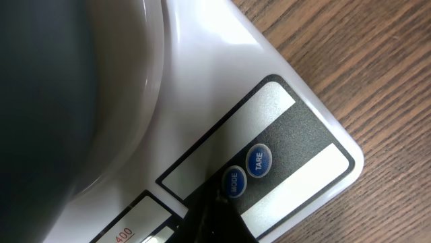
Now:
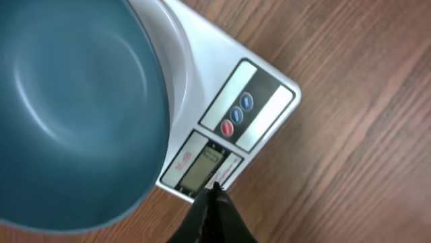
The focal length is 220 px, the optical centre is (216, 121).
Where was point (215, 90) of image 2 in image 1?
[202, 125]
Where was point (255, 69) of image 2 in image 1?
[291, 101]
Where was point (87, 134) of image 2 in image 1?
out of view
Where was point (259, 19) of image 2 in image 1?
[310, 15]
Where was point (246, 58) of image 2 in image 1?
[278, 76]
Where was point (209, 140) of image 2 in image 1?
[172, 215]
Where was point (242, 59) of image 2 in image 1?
[270, 76]
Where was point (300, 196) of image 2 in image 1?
out of view
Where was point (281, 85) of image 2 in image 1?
[332, 143]
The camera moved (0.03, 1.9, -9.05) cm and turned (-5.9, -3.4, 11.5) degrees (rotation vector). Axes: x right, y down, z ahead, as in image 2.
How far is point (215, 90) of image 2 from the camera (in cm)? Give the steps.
Same point in image 1: (202, 125)
Lens distortion: small
Corrected for the turn = (202, 125) rotated by (5.9, 3.4, -11.5) degrees = (214, 104)
Shift in y = 104 - 90 = 14 px
Pixels from centre = 104 - 121 = -17 px
Depth = (focal length · move down - pixels from centre · move ahead) / shift = (220 · 1.9 - (-17) · (-9.05)) / 14 = (418 - 153.85) / 14 = 264.15 / 14 = 18.9 cm
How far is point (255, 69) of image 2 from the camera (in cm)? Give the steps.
Same point in image 1: (291, 101)
Lens distortion: small
Corrected for the turn = (291, 101) rotated by (5.9, 3.4, -11.5) degrees = (299, 61)
Shift in x = 299 - 255 = 44 px
Pixels from centre = 299 - 216 = 83 px
Depth = (focal length · move right - pixels from centre · move ahead) / shift = (220 · 0.03 - 83 · (-9.05)) / 44 = (6.6 - (-751.15)) / 44 = 757.75 / 44 = 17.2 cm
